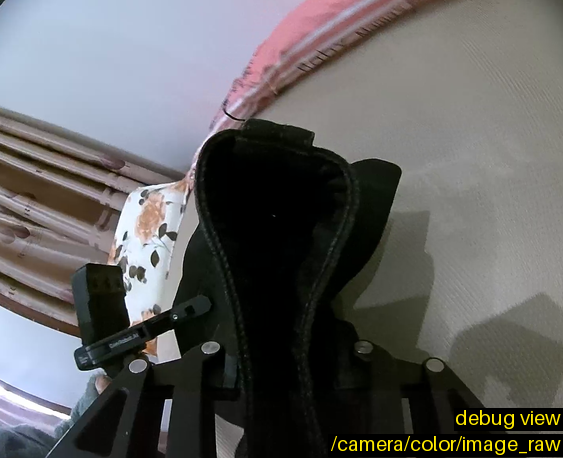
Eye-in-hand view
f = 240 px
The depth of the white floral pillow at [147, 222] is 0.777 m.
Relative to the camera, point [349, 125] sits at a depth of 0.235 m.
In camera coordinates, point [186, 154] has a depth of 1.029 m.
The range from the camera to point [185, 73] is 0.570 m.
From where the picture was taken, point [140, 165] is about 1.091 m away.
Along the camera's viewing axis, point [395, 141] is 0.182 m out.
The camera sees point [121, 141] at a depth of 0.942 m.
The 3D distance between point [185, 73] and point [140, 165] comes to 0.700 m.
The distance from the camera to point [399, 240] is 0.155 m.
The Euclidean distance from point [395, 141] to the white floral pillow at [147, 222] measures 0.828 m.
